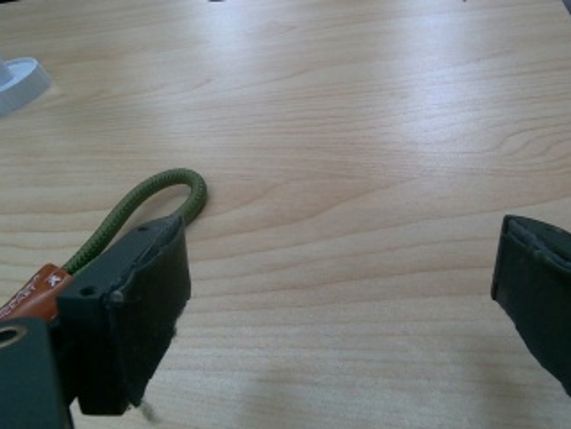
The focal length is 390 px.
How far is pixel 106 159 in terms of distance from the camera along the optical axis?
220mm

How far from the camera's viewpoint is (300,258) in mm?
144

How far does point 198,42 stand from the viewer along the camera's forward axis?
0.982 ft

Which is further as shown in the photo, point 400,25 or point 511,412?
point 400,25

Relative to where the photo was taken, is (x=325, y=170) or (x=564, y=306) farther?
(x=325, y=170)

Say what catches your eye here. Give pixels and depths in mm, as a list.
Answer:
- orange tag (33, 295): 140 mm

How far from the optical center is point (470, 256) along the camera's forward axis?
0.128m

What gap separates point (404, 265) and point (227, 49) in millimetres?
216

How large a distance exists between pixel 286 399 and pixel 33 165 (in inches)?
8.18

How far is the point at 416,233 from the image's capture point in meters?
0.139

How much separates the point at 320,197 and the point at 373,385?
0.078m

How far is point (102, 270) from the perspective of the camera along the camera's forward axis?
7.2 centimetres

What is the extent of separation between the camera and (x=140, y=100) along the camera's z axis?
25.7cm

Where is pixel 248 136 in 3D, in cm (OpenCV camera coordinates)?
(-1.8, -4.0, 20.2)

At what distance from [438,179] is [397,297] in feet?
0.184

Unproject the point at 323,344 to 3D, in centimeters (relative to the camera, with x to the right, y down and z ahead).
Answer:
(1.2, 4.1, 12.1)

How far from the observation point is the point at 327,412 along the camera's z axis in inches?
4.25

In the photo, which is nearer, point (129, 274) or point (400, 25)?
point (129, 274)
